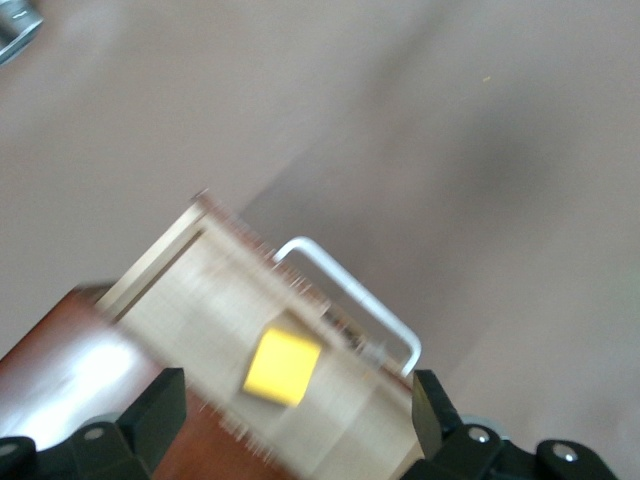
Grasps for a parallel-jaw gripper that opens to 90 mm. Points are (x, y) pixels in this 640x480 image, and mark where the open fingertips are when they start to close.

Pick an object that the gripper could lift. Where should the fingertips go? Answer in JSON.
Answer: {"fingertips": [[242, 346], [317, 372]]}

